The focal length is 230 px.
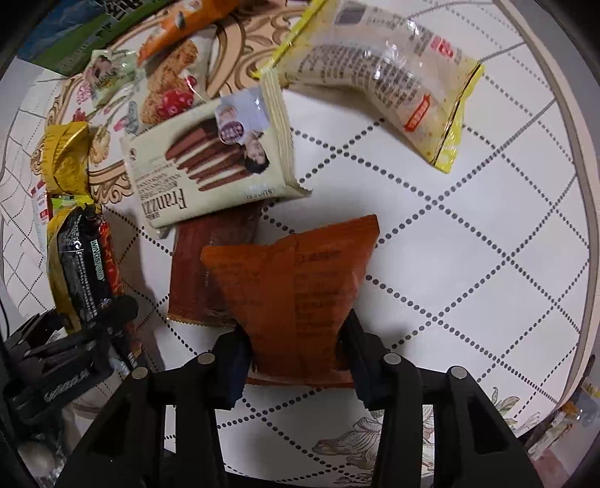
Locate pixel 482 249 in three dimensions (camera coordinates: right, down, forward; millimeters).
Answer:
(103, 1, 98)

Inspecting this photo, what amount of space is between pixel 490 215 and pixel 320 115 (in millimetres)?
121

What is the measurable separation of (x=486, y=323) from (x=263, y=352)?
123 mm

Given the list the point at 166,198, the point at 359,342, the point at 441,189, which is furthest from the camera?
the point at 166,198

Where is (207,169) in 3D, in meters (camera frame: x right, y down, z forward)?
(-0.056, -0.048, 0.126)

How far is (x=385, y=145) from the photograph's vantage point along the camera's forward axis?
4.68 inches

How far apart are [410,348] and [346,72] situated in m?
0.160

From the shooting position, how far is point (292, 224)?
0.133 meters

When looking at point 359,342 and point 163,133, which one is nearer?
point 359,342

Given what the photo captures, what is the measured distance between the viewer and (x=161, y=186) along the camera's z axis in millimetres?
128

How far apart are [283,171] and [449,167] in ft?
0.324

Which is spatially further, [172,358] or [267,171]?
[172,358]

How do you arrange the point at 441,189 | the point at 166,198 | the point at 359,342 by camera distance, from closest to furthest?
the point at 359,342
the point at 441,189
the point at 166,198

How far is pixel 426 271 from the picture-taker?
0.107 meters

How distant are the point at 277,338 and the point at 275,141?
0.336 ft

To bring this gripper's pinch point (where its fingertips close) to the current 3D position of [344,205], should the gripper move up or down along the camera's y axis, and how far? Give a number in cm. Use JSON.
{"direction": "up", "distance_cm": 6.0}

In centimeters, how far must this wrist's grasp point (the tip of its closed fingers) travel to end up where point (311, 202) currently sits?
6.3

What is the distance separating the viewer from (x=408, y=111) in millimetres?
104

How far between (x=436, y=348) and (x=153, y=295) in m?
0.205

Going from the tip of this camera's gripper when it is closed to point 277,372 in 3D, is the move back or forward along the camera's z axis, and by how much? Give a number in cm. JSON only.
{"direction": "back", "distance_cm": 3.5}

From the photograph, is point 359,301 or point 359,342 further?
point 359,301

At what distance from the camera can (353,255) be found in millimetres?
85

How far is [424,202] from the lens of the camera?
0.111 meters

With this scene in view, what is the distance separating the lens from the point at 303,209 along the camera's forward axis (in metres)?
0.131

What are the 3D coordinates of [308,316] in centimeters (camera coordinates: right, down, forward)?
(0.4, 2.7, 8.6)

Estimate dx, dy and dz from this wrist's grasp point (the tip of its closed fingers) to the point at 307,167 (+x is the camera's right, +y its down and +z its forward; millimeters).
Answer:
(4, -84, 1)

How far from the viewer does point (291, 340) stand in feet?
0.291
